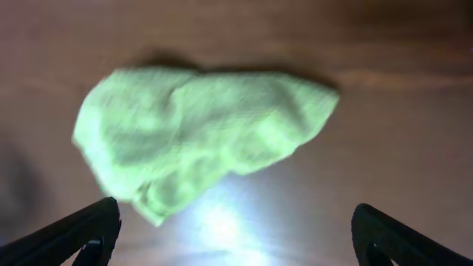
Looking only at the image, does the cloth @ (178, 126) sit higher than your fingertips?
Yes.

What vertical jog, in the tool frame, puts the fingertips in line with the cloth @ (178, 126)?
Go 2.8 centimeters down.

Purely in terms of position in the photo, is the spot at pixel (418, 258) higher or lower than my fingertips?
In the photo, the spot at pixel (418, 258) appears lower than the fingertips.

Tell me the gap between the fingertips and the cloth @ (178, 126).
I estimate 17.1 centimeters.

